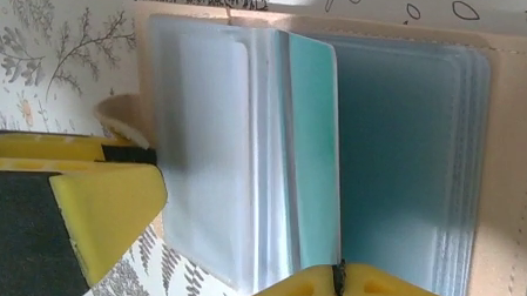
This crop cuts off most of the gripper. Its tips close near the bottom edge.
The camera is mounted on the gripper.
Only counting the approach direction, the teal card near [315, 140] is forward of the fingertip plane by 4.5 cm.
